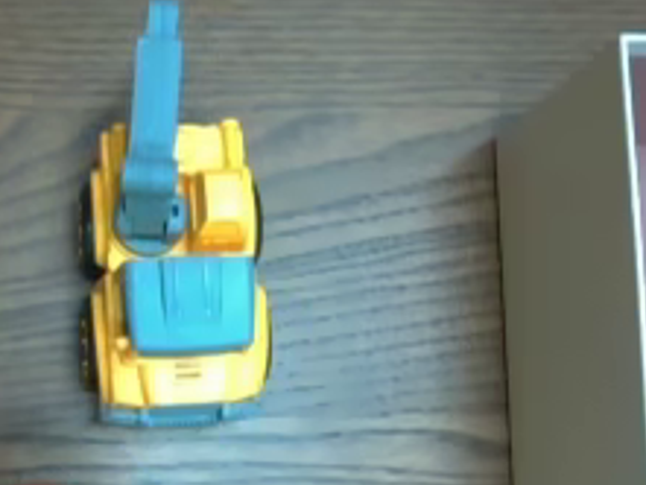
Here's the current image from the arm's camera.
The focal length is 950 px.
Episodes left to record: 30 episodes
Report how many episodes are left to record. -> There are 30 episodes left to record.
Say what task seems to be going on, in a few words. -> Possibly putting a toy in a box.
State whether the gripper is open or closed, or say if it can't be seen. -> No gripper is visible in the photo, so its state can't be told.
Is it more than 600 millimetres from the camera to the yellow digger seen at (173, 276)? True or false? -> False
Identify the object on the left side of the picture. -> It is a yellow and blue toy truck with a crane-like arm.
How much farther into the scene does the point at (475, 27) lie than the point at (244, 317)? -> About 121 millimetres
Looking at this photo, what's the depth of the point at (358, 36)? -> About 393 millimetres
How far away from the viewer does the point at (518, 384) sit? -> About 364 millimetres
